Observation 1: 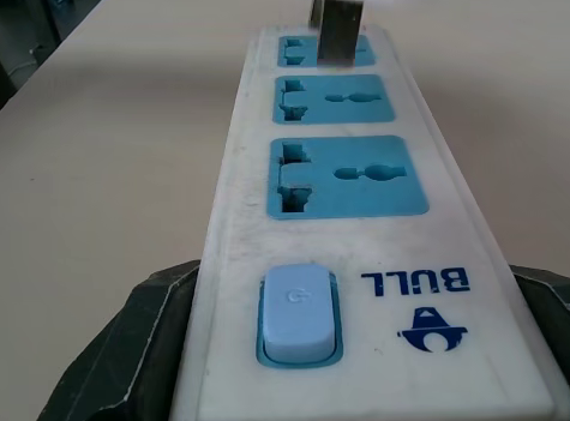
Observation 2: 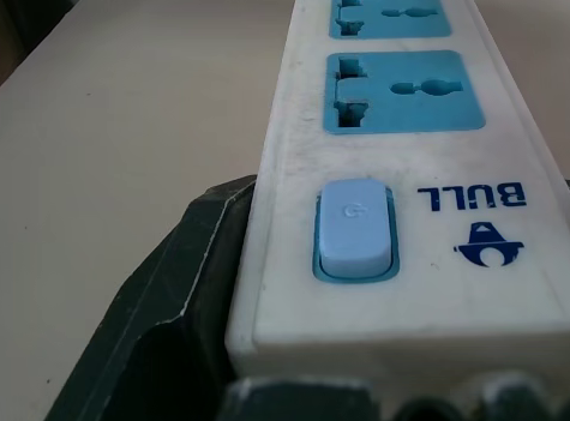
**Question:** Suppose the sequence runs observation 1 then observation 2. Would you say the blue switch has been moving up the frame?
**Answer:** yes

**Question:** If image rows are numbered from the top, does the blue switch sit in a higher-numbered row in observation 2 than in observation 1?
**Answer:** no

